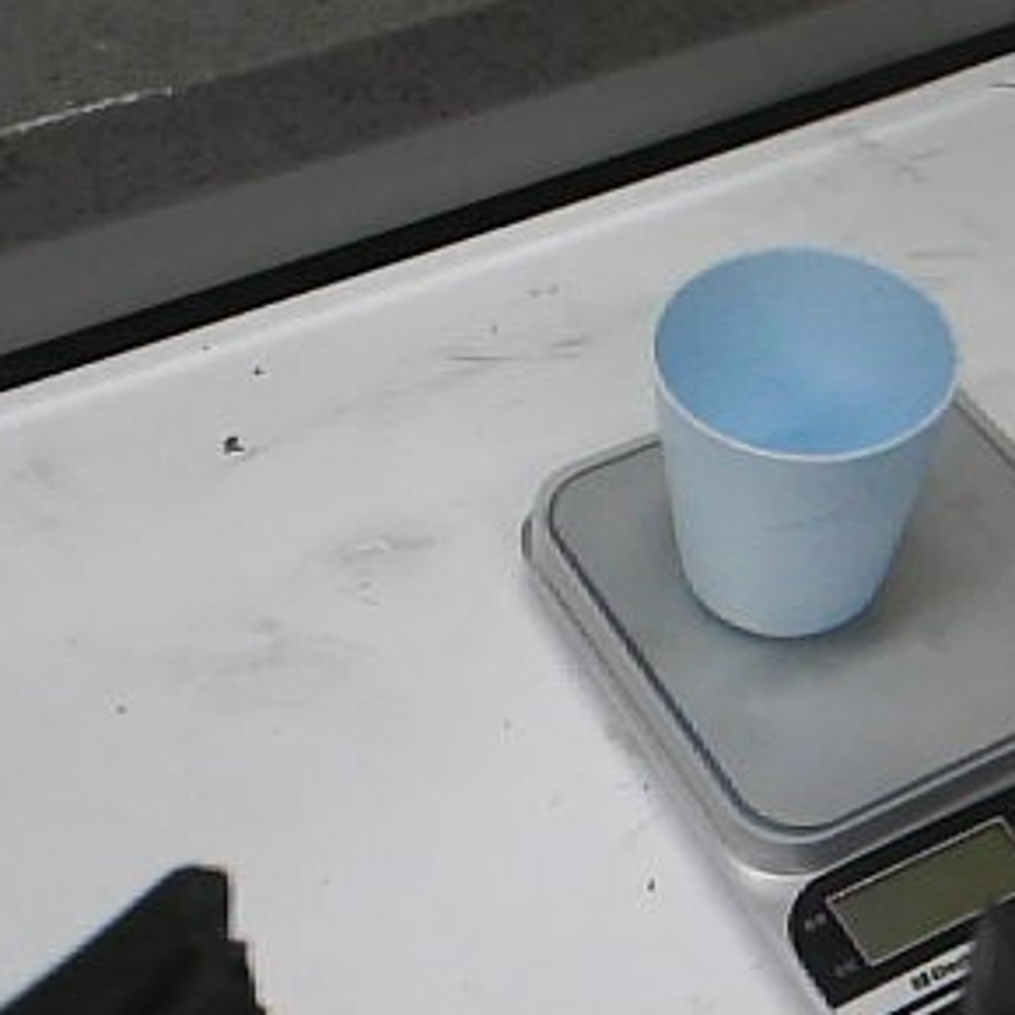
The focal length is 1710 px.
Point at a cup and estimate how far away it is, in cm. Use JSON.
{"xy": [803, 365], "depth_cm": 45.3}
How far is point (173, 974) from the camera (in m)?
0.100
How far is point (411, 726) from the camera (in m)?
0.491
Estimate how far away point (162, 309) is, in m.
0.599
